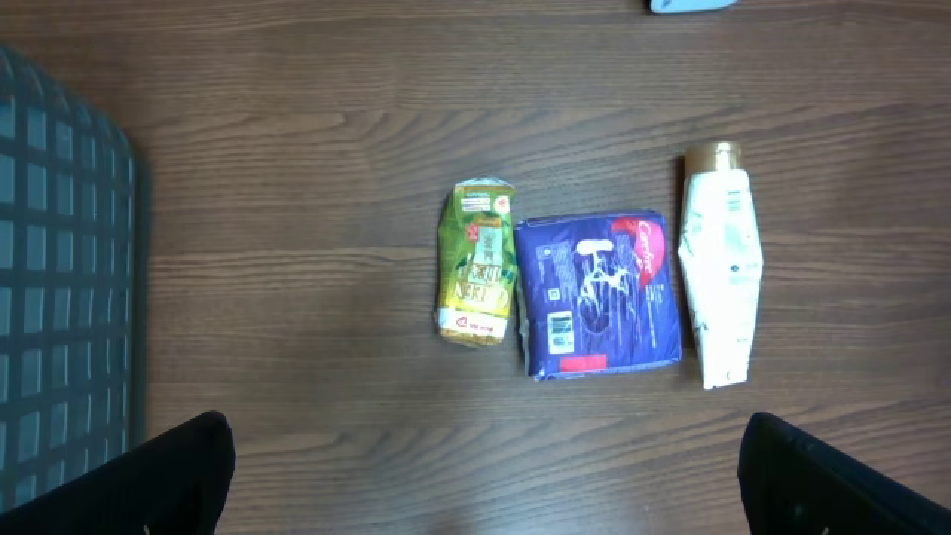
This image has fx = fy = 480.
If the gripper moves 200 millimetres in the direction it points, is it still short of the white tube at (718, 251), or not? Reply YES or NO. YES
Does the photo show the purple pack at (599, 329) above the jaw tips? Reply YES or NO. YES
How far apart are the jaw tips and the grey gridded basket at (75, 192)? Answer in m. 0.371 metres
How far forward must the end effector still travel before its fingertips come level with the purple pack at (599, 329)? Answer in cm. 24.7 centimetres
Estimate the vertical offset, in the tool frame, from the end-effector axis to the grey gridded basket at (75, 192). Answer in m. 0.025 metres down
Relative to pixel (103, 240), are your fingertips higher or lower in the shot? lower
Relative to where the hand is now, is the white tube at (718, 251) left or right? right
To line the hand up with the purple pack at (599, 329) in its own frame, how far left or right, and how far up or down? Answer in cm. 9.6 centimetres right, 13.6 centimetres down
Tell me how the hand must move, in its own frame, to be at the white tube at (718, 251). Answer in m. 0.208 metres right, 0.096 metres down, 0.307 metres forward
